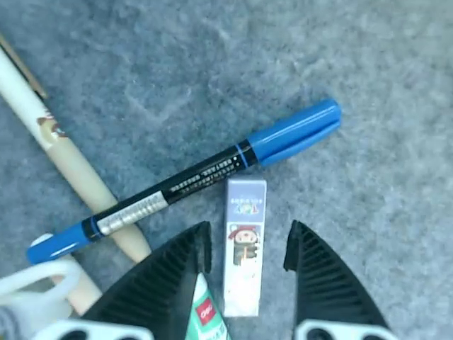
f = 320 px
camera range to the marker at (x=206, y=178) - 133 mm.
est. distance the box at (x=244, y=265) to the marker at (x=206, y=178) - 41 mm.
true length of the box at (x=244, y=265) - 61 mm.
